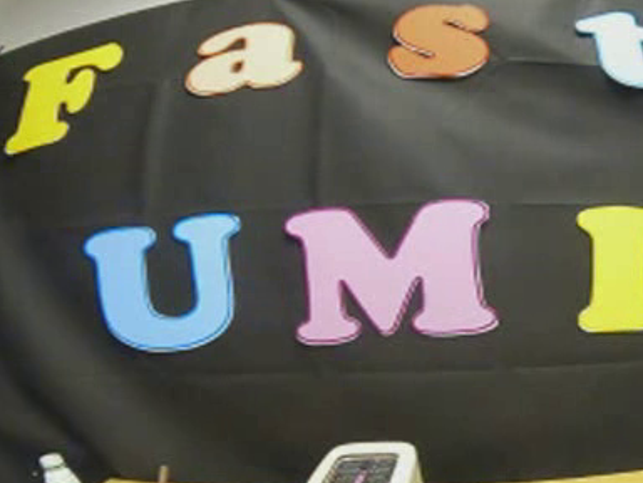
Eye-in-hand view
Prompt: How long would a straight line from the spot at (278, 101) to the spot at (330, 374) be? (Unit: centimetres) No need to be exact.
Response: 64 cm

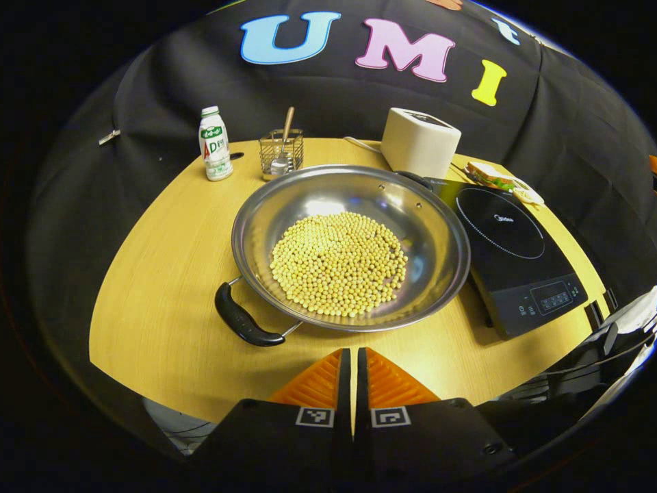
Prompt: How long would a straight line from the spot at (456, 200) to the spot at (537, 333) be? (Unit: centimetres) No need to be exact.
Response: 29 cm

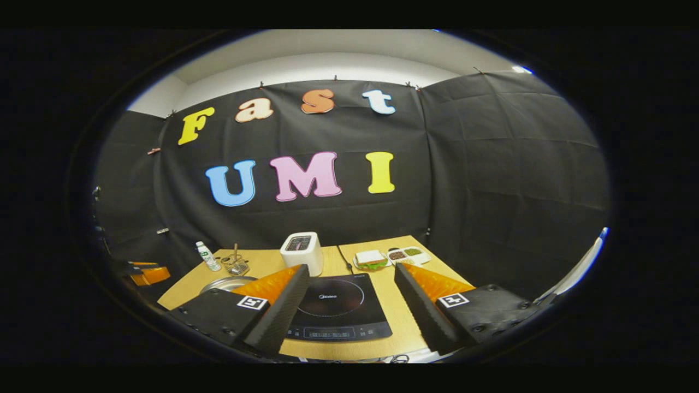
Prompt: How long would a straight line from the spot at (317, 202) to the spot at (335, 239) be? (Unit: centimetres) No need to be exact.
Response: 29 cm

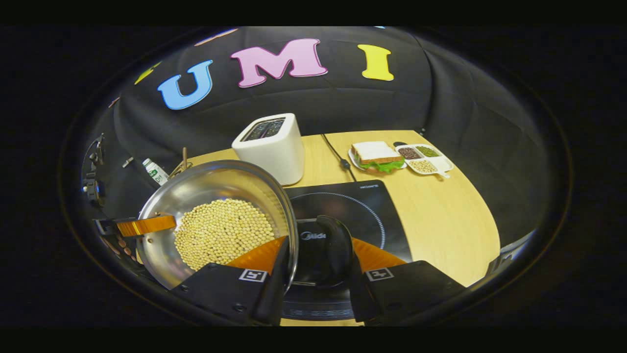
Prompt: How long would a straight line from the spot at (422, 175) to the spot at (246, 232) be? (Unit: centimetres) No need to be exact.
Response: 43 cm

